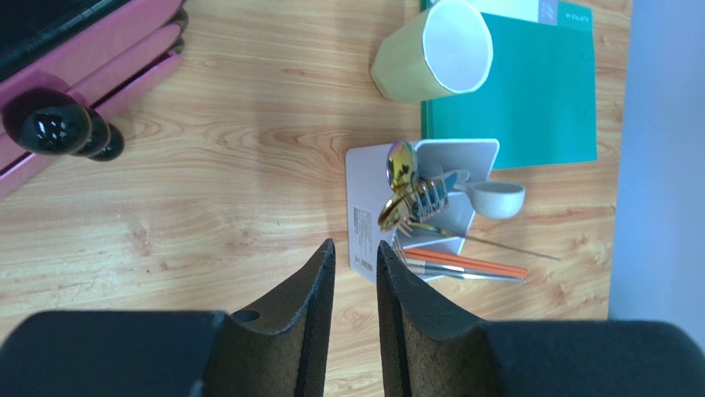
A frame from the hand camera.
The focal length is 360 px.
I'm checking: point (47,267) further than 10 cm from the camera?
Yes
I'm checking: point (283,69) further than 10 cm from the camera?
Yes
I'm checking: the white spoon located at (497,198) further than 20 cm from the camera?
Yes
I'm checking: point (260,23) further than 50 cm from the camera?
No
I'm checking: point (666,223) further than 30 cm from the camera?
Yes
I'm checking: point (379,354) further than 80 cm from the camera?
No
